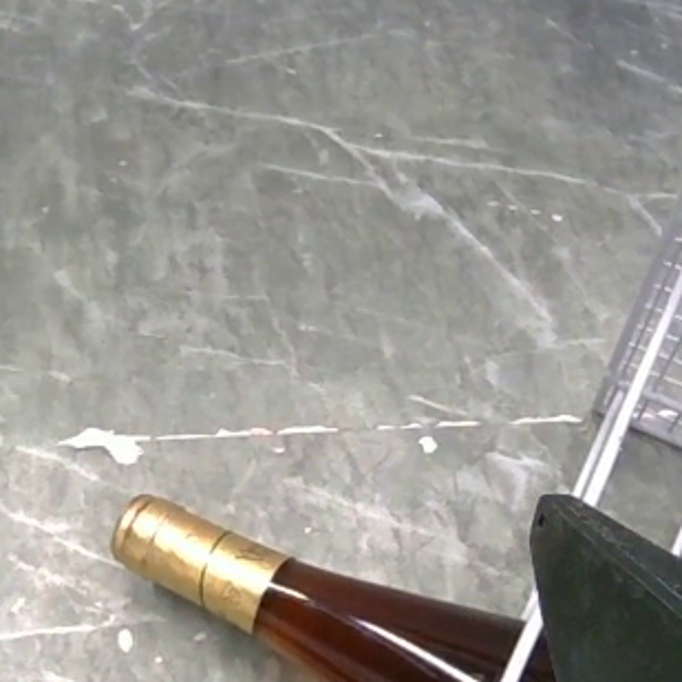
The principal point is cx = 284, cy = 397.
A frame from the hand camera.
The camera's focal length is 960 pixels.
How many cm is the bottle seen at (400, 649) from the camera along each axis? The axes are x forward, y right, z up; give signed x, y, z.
(30.5, 3.7, -8.1)

